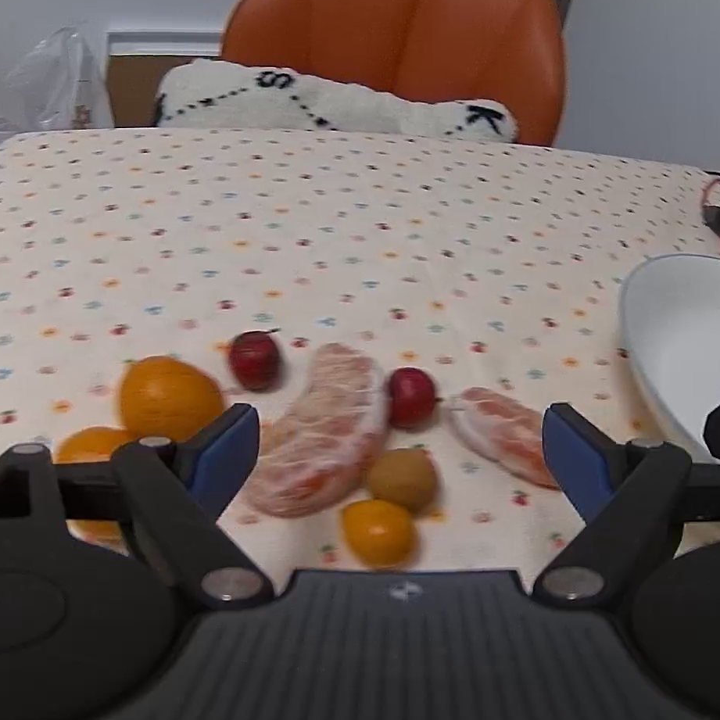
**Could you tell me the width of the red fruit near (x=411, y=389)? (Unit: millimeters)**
20 mm

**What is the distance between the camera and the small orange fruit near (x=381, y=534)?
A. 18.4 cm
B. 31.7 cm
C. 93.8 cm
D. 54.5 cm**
A.

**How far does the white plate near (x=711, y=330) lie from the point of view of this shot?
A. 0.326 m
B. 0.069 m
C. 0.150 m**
A.

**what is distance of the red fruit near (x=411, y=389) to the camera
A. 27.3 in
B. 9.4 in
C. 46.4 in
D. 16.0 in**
B.

